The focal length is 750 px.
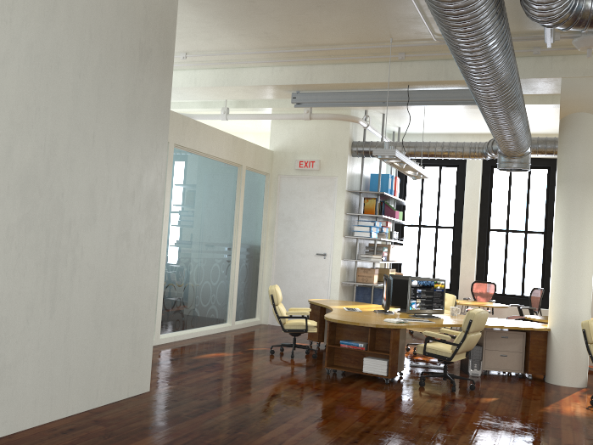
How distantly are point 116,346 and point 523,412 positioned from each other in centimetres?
452

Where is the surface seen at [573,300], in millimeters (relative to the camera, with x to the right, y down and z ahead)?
(3677, 1043, 10822)

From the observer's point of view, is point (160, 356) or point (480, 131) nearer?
point (160, 356)

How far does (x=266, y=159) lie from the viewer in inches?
592

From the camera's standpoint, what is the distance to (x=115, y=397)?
710cm

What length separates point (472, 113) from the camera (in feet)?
50.1

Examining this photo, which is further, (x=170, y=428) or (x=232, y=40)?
(x=232, y=40)

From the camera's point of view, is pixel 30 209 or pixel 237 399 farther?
pixel 237 399

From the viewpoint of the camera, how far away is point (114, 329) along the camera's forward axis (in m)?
7.00

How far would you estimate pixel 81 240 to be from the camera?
6402 mm

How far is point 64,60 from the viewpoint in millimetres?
6020

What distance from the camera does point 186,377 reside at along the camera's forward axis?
8.71m

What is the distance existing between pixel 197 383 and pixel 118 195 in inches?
102

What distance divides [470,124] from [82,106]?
1165 centimetres

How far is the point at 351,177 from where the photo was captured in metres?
15.3

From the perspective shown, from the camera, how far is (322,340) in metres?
12.5

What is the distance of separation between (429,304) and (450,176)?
13506 mm

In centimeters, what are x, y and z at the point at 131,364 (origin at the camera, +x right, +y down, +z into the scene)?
(-164, 142, 736)

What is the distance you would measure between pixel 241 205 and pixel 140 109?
22.1 ft

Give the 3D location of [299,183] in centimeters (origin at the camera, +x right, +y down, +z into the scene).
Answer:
(5, -77, 1521)

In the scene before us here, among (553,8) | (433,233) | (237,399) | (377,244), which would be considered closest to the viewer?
(553,8)

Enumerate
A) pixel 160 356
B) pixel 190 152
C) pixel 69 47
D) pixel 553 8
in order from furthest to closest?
pixel 190 152, pixel 160 356, pixel 69 47, pixel 553 8

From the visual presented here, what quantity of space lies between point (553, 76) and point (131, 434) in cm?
768
